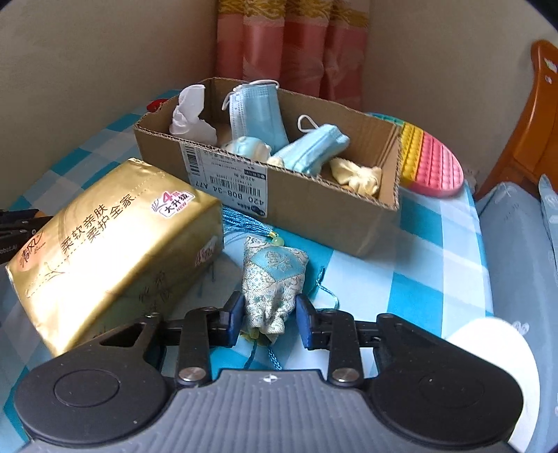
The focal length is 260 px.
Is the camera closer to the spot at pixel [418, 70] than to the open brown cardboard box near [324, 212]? No
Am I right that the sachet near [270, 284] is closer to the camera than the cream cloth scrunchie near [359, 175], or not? Yes
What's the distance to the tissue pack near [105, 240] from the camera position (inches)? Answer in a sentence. Measured from the camera, the tissue pack near [105, 240] is 4.9 inches away.
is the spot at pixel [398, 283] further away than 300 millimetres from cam No
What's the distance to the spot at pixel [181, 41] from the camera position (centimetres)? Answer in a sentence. The camera is separated from the spot at pixel [181, 41] by 38.1 centimetres.
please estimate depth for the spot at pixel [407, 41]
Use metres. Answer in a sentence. The estimated depth of the spot at pixel [407, 41] from the camera is 0.629 metres.
